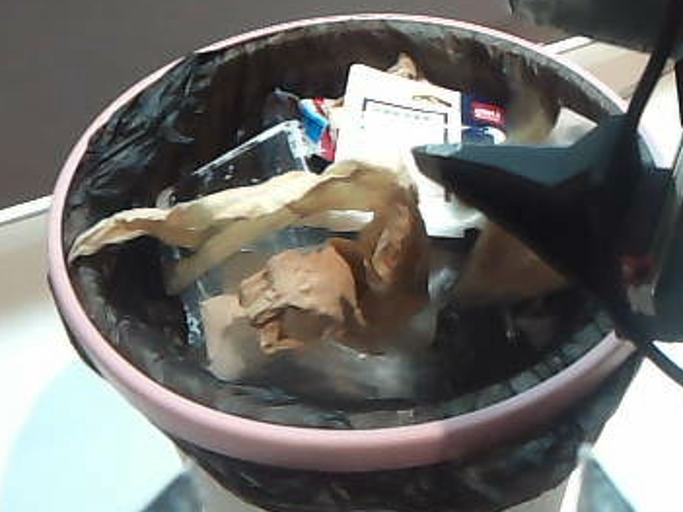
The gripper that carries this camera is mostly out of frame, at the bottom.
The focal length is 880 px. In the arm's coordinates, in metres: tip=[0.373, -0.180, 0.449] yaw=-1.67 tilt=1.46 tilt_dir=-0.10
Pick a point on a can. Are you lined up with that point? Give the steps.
Can: pixel (125, 355)
Where the gripper would land, going straight down: below the image
Offset right in the image ≈ -0.105 m
Offset up in the image ≈ 0.144 m
Image right, in the arm's axes = (cos(yaw), sin(yaw)) = (cos(-1.67), sin(-1.67)) = (-0.099, -0.995)
Image up, in the arm's axes = (-sin(yaw), cos(yaw)) = (0.995, -0.099)
Move = offset right × image right + offset up × image up = -0.105 × (-0.099, -0.995) + 0.144 × (0.995, -0.099) = (0.154, 0.090) m
New position = tip + move = (0.373, -0.180) + (0.154, 0.090) = (0.527, -0.090) m
Length of the move = √(0.154² + 0.090²) = 0.178 m
Lined up (within 0.02 m)? 0.178 ≥ 0.02, so no
